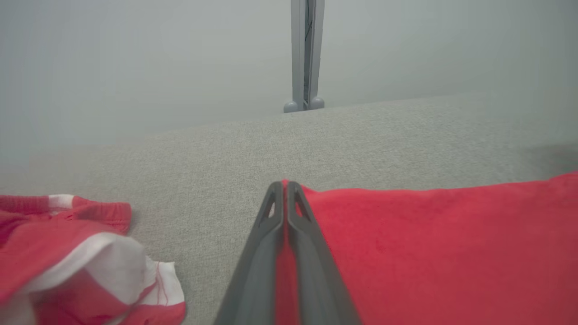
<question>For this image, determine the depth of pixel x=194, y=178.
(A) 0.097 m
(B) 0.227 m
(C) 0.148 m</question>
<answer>(B) 0.227 m</answer>
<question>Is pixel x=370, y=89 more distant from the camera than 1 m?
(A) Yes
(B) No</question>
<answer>(B) No</answer>
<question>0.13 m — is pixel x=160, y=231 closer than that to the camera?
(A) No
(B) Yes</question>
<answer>(A) No</answer>
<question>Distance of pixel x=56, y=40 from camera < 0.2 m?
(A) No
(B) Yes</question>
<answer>(A) No</answer>
